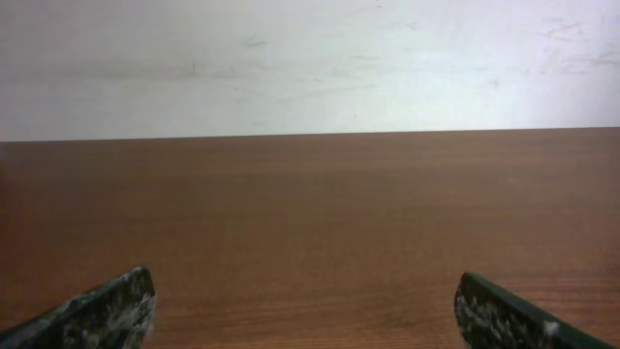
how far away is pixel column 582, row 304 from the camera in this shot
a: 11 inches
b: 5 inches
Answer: a: 11 inches
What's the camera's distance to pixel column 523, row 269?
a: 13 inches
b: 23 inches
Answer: a: 13 inches
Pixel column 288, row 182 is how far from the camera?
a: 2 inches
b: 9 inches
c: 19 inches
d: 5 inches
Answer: c: 19 inches
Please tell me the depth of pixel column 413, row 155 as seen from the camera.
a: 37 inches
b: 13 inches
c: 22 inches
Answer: c: 22 inches
